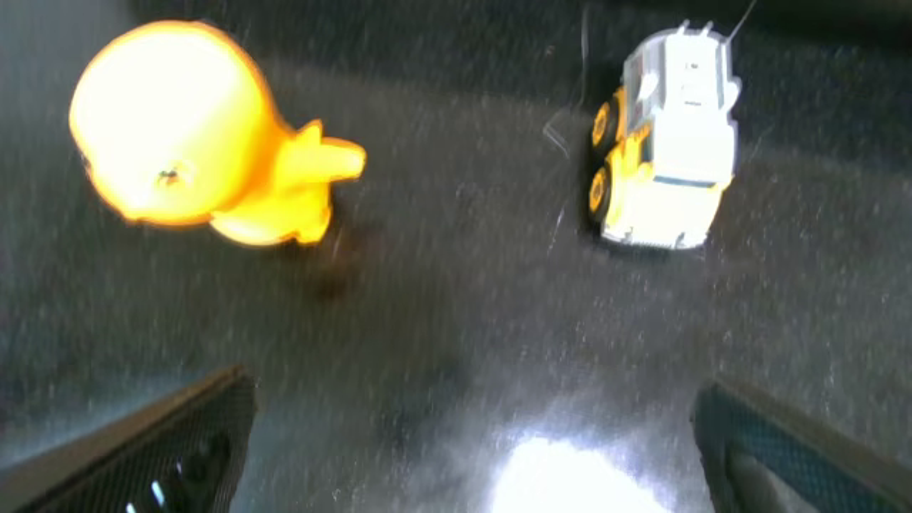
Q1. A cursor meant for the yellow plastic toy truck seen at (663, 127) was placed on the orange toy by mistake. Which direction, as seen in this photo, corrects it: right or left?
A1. right

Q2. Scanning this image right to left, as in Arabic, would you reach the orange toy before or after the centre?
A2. after

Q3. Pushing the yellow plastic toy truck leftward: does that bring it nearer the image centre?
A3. yes

